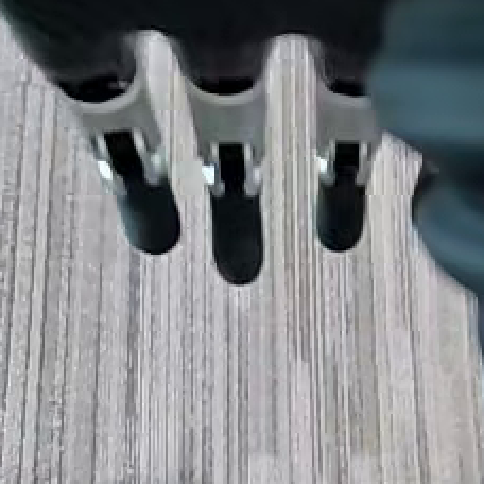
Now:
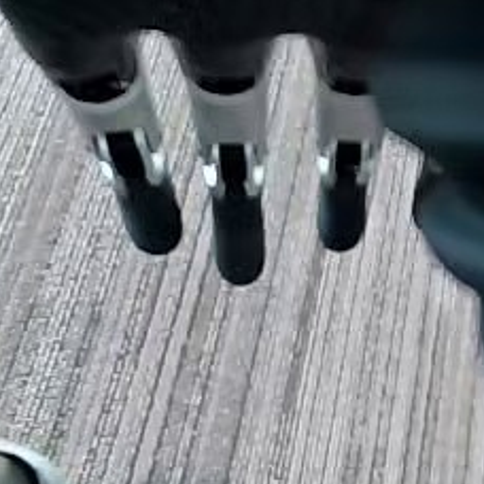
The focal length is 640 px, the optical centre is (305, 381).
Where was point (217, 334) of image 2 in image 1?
[63, 371]
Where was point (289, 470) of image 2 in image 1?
[137, 459]
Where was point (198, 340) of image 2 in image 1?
[49, 379]
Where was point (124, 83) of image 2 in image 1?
on the gripper
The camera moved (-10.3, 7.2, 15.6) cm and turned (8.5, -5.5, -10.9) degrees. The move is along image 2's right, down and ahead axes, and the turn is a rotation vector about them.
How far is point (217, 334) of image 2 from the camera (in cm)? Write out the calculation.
In image 1: (63, 371)
Lens distortion: small
Corrected for the turn = (63, 371) rotated by (-8.5, 5.5, 10.9) degrees = (127, 426)
Parallax in y = 426 - 334 = 92 px
Pixels from centre = 426 - 381 = 45 px
Depth = (focal length * move down - pixels from centre * move ahead) / parallax = (640 * 7.2 - 45 * 15.6) / 92 = (4608 - 702) / 92 = 3906 / 92 = 42.5 cm
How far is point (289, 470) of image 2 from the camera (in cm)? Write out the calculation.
In image 1: (137, 459)
Lens distortion: small
Corrected for the turn = (137, 459) rotated by (-8.5, 5.5, 10.9) degrees = (177, 527)
Parallax in x = 177 - 289 = -112 px
Pixels from centre = 177 - 305 = -128 px
Depth = (focal length * move right - pixels from centre * move ahead) / parallax = (640 * (-10.3) - (-128) * 15.6) / (-112) = (-6592 - (-1996.8)) / (-112) = -4595.2 / (-112) = 41.0 cm
